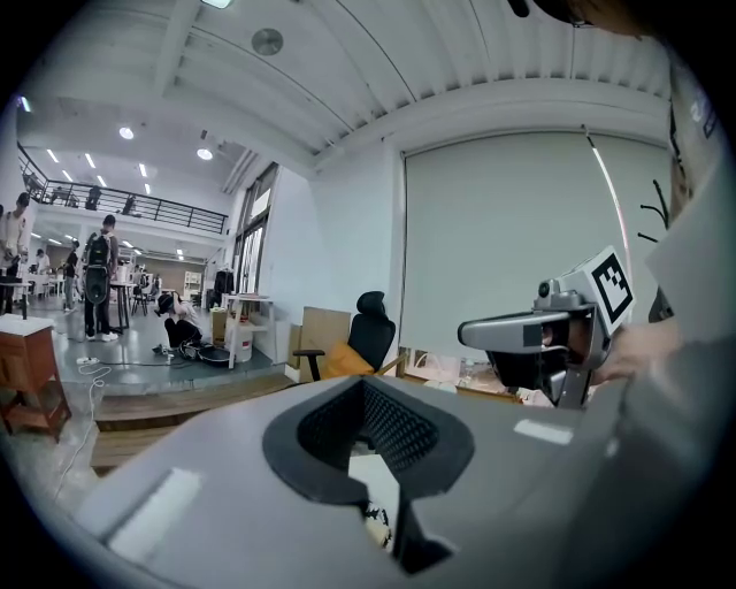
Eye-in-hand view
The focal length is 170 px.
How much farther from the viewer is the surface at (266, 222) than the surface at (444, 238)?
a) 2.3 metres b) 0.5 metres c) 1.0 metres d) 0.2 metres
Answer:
a)
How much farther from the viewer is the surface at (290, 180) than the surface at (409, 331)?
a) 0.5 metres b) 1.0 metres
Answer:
b)
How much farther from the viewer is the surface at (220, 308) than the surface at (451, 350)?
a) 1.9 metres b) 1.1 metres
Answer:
b)
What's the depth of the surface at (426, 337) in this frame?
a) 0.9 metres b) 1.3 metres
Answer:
b)
